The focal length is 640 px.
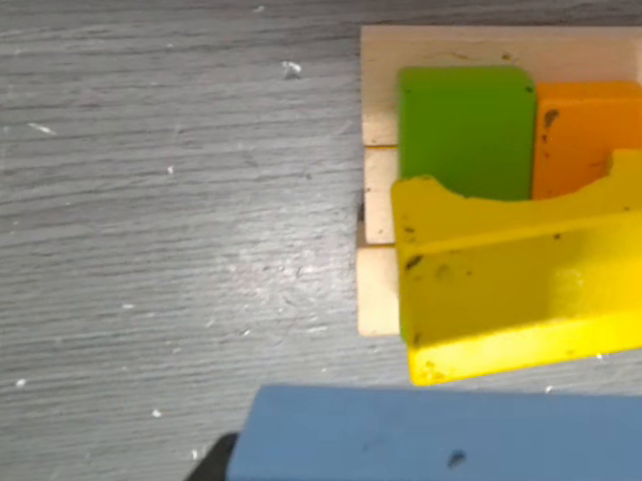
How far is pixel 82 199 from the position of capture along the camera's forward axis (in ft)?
0.59

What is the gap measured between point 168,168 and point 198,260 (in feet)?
0.08

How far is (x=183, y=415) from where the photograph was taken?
0.686 feet

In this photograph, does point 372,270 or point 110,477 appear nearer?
point 372,270

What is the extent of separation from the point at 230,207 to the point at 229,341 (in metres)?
0.04

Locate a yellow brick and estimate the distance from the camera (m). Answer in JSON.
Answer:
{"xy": [553, 284], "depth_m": 0.119}

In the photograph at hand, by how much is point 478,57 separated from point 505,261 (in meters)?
0.05

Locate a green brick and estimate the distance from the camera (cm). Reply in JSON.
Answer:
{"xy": [464, 132], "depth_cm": 13.4}

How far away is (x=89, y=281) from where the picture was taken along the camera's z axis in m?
0.19

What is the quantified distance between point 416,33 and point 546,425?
92 mm

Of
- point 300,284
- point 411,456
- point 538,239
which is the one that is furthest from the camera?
point 300,284

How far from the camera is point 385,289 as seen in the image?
6.69 inches

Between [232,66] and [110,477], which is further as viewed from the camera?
[110,477]

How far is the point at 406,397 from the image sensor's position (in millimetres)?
89

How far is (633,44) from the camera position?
0.446ft

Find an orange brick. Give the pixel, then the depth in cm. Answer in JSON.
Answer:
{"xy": [593, 136], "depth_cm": 13.2}

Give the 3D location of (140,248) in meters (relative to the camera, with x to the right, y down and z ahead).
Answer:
(-0.045, 0.000, 0.185)

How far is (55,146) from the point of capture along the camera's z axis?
0.17 metres

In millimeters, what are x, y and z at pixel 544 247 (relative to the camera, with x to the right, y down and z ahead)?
(42, 1, 116)

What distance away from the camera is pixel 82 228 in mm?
183
